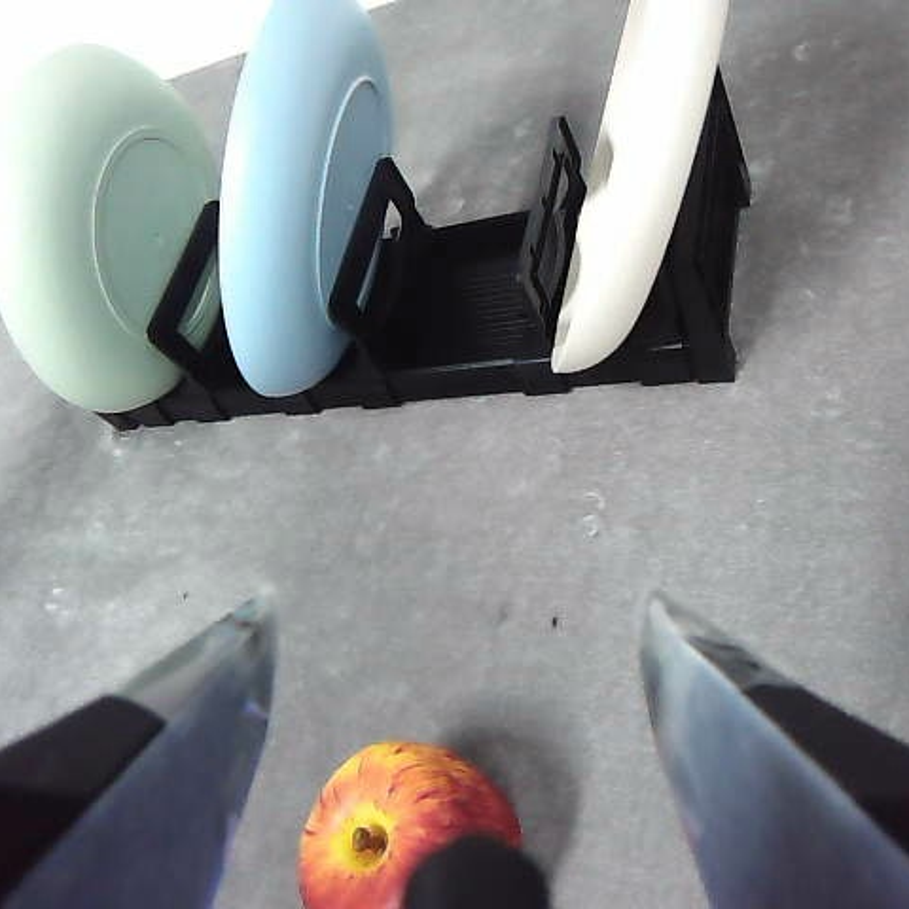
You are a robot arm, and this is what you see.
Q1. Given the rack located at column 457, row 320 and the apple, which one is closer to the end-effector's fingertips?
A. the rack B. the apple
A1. B

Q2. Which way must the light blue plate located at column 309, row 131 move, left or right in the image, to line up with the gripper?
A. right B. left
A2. A

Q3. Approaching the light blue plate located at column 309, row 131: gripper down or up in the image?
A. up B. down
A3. A

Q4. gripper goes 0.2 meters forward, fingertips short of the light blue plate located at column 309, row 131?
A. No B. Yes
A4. B

